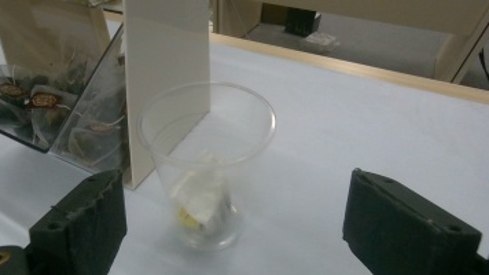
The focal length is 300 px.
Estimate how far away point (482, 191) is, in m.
0.231
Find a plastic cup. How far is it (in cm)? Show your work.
Location: (208, 120)
Opposite edges: (175, 221), (220, 83)
Size in the image = sqrt((220 - 175)^2 + (221 - 83)^2) = 145 px
True size ≈ 9.3 cm
Depth = focal length * true size / size in the image = 300 * 9.3 / 145 = 19.2 cm
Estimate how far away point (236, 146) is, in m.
0.188
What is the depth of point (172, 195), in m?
0.172
